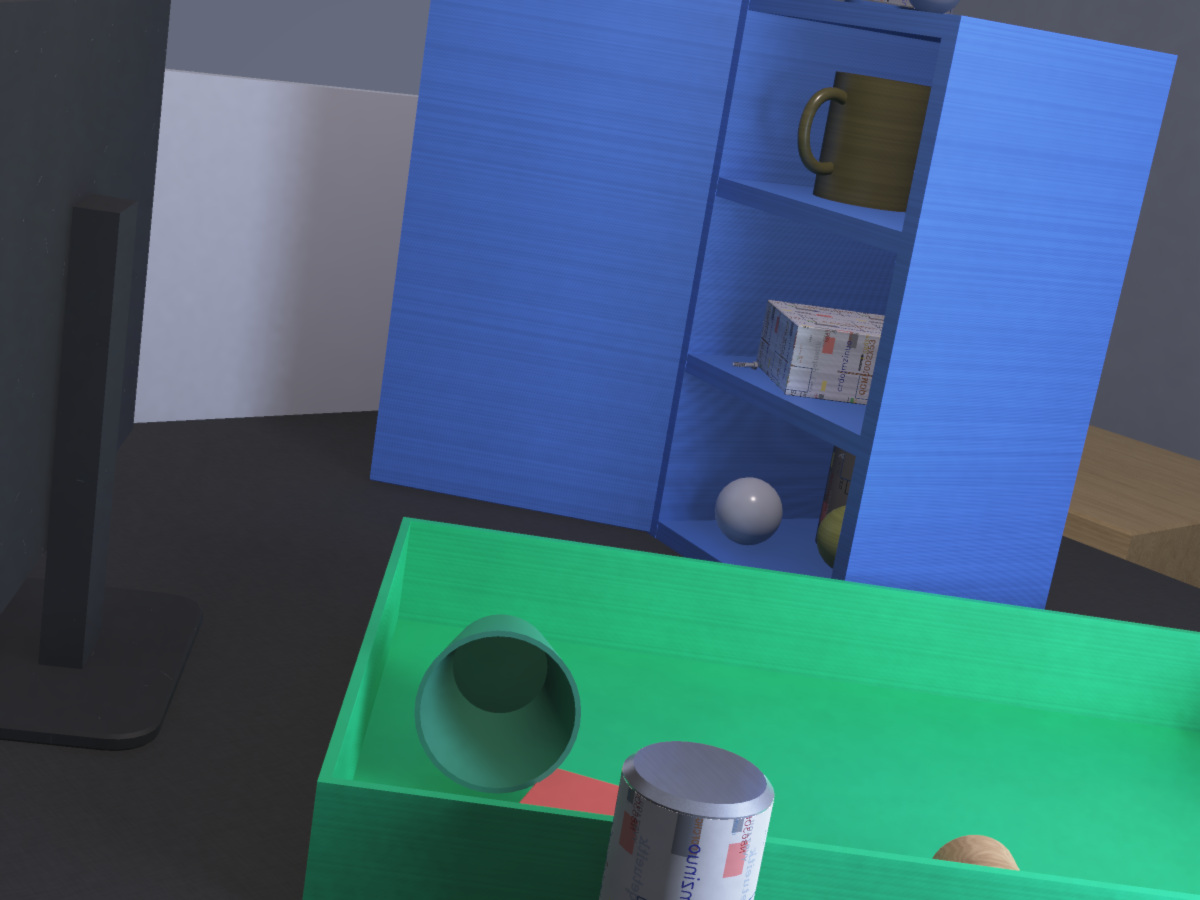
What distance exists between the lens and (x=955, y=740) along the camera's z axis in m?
1.096

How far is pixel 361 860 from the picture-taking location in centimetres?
76.0

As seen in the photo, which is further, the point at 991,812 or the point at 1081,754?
the point at 1081,754

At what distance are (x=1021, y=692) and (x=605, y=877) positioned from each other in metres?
0.539

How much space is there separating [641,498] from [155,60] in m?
0.549

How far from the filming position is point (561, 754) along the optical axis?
88.9 centimetres

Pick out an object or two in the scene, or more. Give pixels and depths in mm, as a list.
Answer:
- ball (748, 511): 1367 mm

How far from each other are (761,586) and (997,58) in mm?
394

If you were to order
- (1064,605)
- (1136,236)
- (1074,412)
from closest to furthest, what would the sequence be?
(1074,412)
(1064,605)
(1136,236)

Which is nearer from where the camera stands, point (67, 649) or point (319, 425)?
point (67, 649)

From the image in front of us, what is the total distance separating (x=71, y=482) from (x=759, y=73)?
2.185ft

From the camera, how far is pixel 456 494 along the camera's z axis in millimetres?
1448

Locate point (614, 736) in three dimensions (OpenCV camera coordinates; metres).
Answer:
(0.009, 0.176, 1.018)

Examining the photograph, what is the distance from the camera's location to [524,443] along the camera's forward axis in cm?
142.9

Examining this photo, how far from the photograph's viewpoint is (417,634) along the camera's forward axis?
3.697 feet

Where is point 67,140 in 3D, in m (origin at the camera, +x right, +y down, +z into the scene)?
(-0.280, -0.163, 0.875)

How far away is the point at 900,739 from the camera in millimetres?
1084

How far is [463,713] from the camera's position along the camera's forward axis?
3.176 ft
